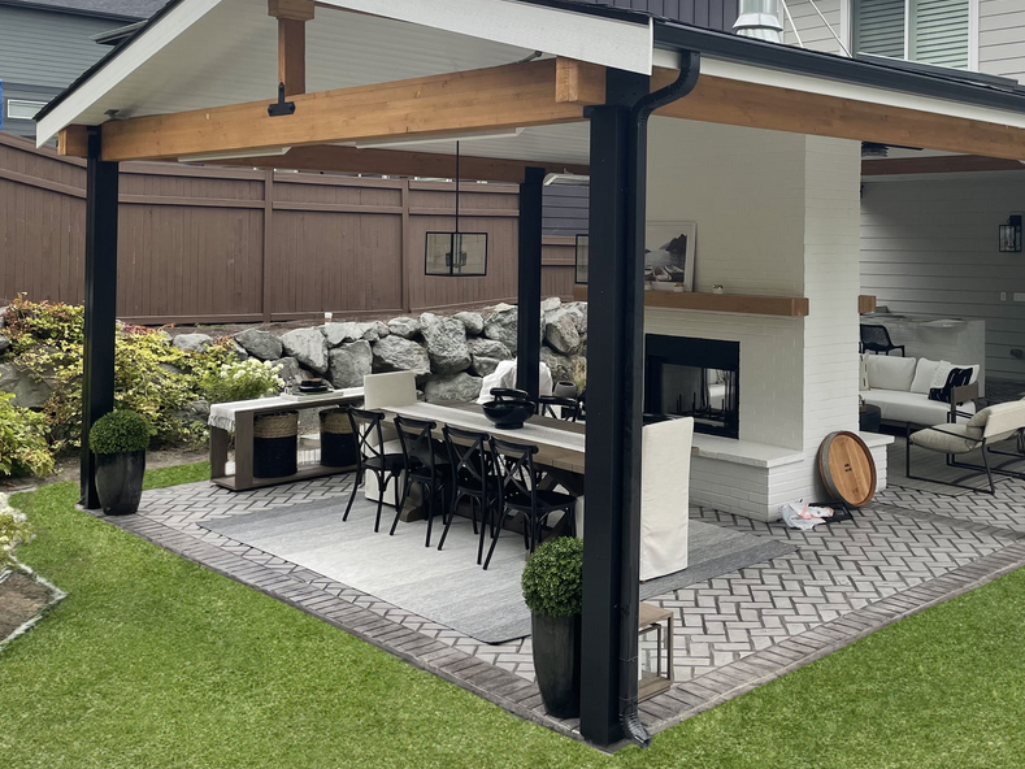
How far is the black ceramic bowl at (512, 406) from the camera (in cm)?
744.9
